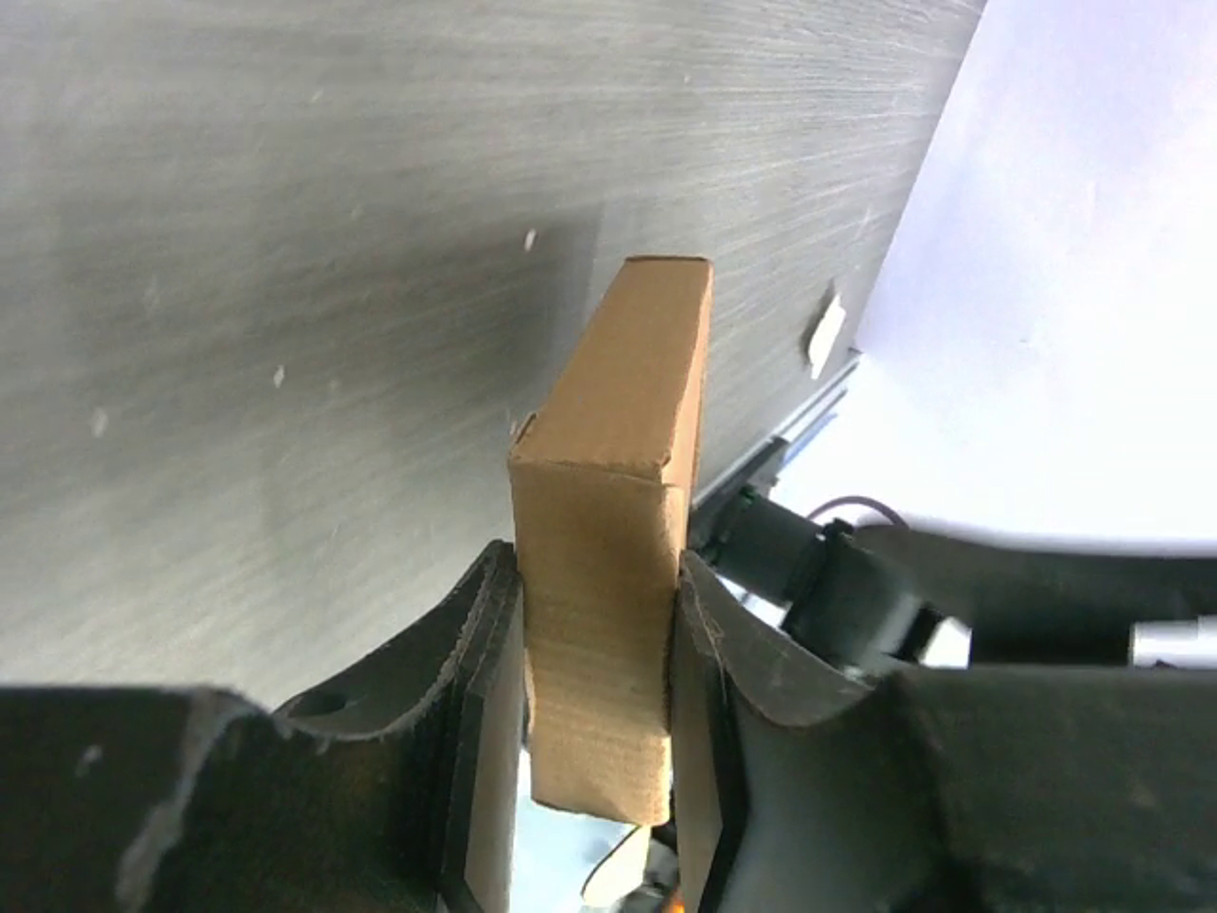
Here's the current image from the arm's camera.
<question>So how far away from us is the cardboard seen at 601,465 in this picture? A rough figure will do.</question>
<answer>about 114 millimetres</answer>
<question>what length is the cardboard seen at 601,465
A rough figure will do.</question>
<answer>about 124 millimetres</answer>
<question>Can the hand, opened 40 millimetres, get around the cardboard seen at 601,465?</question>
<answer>yes</answer>
